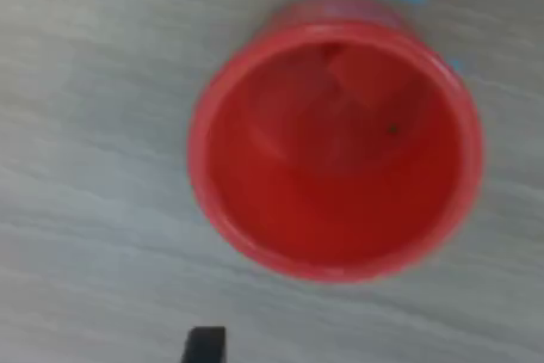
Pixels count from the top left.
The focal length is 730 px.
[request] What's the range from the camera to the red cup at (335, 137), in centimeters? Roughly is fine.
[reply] Approximately 31cm
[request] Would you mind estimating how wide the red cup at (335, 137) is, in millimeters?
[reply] Approximately 93mm
